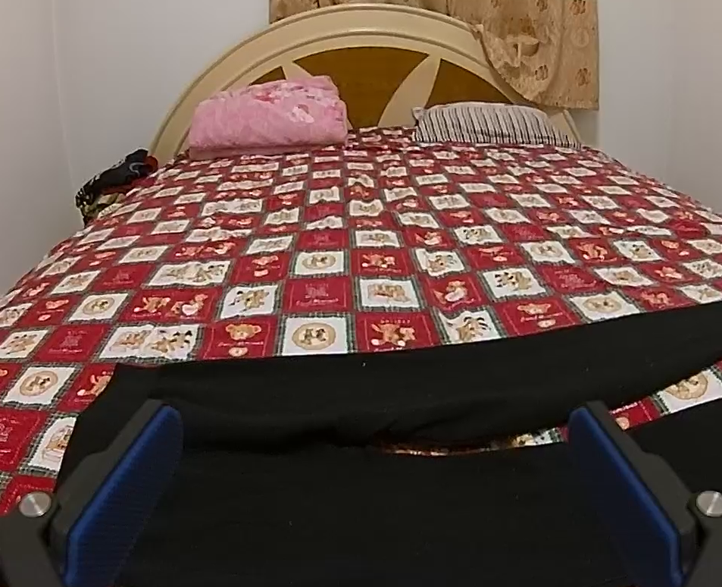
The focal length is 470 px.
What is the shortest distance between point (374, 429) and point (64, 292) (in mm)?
598

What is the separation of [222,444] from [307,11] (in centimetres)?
182.4

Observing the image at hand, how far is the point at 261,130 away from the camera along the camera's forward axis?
149.3 cm

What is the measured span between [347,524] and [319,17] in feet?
6.19

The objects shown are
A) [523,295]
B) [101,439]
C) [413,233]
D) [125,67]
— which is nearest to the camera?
[101,439]

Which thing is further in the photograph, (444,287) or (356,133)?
(356,133)

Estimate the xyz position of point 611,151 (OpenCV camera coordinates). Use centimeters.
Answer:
(122.4, -68.5, 195.6)

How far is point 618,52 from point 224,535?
234.1cm

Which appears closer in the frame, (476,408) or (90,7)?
(476,408)

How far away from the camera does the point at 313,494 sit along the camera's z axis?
324 millimetres

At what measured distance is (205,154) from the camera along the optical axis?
151.3 centimetres

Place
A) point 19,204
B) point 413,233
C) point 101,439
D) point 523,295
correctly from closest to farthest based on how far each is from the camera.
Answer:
point 101,439 < point 523,295 < point 413,233 < point 19,204

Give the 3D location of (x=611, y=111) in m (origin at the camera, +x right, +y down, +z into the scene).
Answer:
(1.196, -0.861, 1.860)

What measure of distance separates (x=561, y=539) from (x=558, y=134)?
1.58m

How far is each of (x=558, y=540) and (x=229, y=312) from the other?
0.47 m

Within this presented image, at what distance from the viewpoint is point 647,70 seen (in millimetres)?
1747

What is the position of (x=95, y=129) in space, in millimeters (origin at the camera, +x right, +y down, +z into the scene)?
(-1268, -760, 1838)

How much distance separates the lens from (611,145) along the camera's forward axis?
1.94 metres

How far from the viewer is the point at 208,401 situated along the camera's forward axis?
16.42 inches

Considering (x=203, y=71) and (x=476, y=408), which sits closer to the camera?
(x=476, y=408)

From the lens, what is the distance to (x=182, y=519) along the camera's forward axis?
0.987ft

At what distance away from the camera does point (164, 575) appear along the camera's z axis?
10.08 inches

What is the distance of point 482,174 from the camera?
3.802 feet
